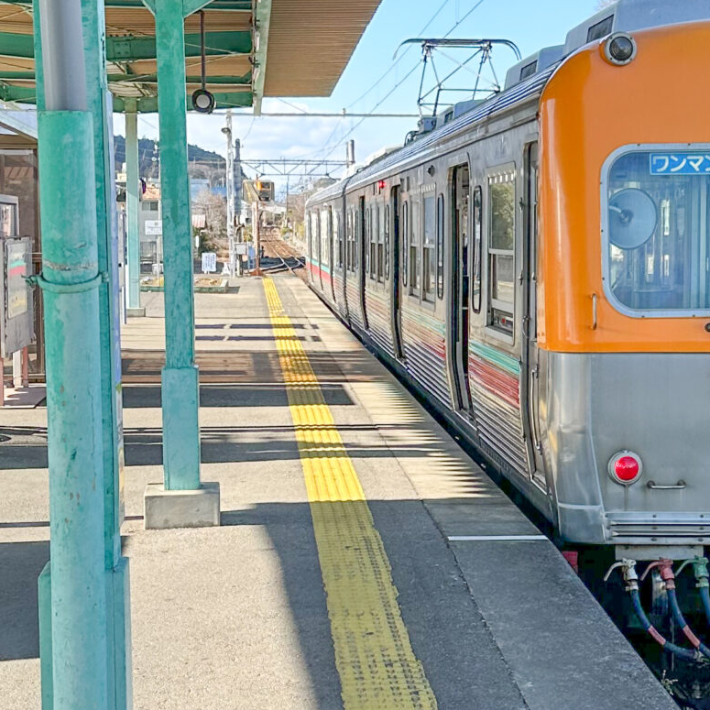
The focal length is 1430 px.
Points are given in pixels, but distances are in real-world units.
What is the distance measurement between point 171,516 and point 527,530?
1825mm

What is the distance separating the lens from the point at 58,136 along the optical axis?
2.79 meters

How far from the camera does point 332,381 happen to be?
47.0 feet

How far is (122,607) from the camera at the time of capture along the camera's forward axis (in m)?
3.14

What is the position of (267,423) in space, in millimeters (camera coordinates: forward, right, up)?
(11311, -666, -528)

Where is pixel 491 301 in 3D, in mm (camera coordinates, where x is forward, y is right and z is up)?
(7455, 718, 280)

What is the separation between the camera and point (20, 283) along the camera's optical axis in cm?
1241

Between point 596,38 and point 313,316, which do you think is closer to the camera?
point 596,38

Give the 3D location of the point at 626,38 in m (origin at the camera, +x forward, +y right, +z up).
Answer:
(5.55, 1.08, 1.26)

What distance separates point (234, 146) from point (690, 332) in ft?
122

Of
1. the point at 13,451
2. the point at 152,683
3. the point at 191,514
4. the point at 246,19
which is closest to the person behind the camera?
the point at 152,683

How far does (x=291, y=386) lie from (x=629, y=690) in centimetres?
929

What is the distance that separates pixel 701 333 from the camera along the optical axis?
5.59 metres

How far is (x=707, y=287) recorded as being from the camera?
222 inches

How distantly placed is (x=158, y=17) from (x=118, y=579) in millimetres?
5012

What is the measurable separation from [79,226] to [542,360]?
3404 millimetres

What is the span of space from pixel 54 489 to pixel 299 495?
5383mm

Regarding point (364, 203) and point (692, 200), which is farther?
point (364, 203)

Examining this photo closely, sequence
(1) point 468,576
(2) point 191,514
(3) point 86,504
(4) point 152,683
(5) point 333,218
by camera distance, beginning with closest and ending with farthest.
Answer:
1. (3) point 86,504
2. (4) point 152,683
3. (1) point 468,576
4. (2) point 191,514
5. (5) point 333,218

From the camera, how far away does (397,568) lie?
6.46 metres

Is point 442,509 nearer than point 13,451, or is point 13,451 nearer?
point 442,509

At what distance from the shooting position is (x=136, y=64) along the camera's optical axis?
19.8 m

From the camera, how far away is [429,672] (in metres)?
5.06
